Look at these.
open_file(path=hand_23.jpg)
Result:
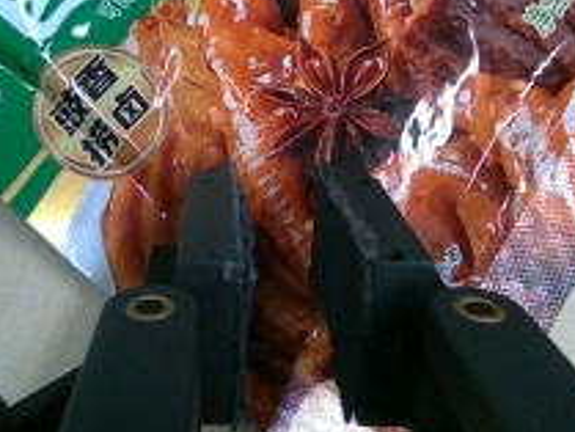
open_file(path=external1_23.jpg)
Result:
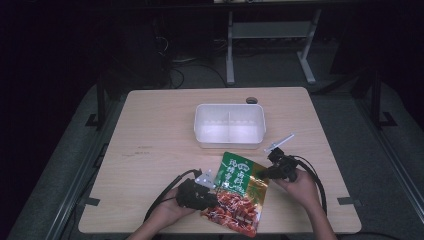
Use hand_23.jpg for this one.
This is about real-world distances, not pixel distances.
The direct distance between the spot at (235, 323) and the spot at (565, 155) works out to 3.5 inches.
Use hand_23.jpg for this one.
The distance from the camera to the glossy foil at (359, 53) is 4.8 inches.
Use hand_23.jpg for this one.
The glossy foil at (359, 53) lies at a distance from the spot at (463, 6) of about 1.1 inches.
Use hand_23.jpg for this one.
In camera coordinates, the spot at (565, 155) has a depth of 5.2 inches.
